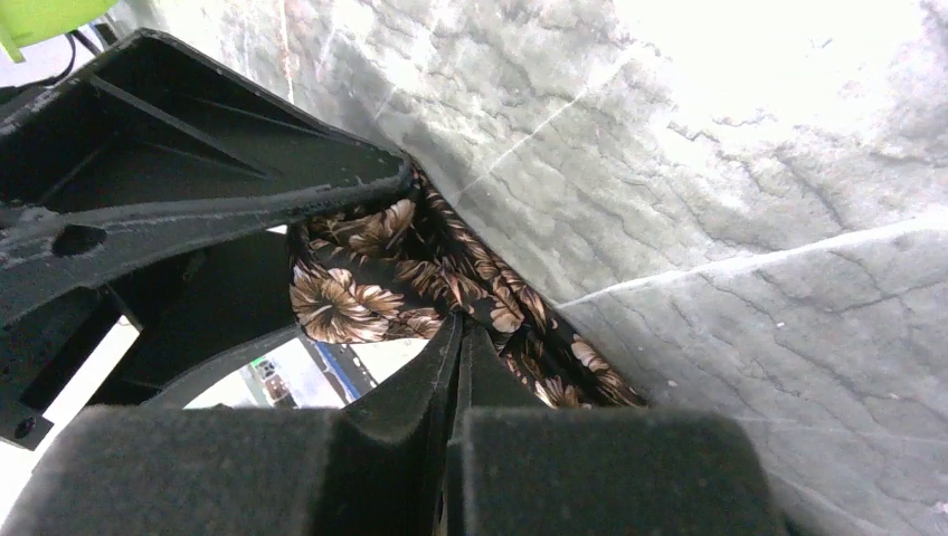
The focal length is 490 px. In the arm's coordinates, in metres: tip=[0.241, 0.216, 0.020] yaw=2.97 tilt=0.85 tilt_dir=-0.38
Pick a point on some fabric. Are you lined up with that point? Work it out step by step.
Fabric: pixel (392, 265)
Going straight down, the gripper lands at: (493, 307)
Offset right in the picture: about -0.017 m
Offset up in the picture: about 0.021 m
Picture right, in the arm's axes = (cos(yaw), sin(yaw)) = (cos(2.97), sin(2.97)) = (-0.985, 0.171)
Picture up, in the arm's axes = (-sin(yaw), cos(yaw)) = (-0.171, -0.985)
Move = offset right * picture right + offset up * picture up = -0.017 * (-0.985, 0.171) + 0.021 * (-0.171, -0.985) = (0.013, -0.024) m
New position = tip + move = (0.241, 0.216) + (0.013, -0.024) = (0.254, 0.192) m
Length of the move = sqrt(0.013^2 + (-0.024)^2) = 0.027 m
Lined up (within 0.02 m)? 0.027 >= 0.02, so no
